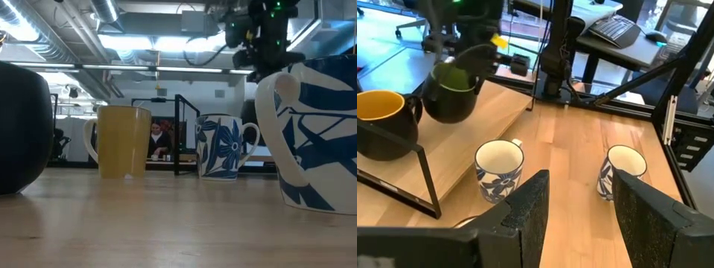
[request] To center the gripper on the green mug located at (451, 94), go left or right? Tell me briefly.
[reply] I'm going with left.
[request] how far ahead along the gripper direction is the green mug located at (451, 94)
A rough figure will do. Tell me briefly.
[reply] The green mug located at (451, 94) is 34 centimeters ahead.
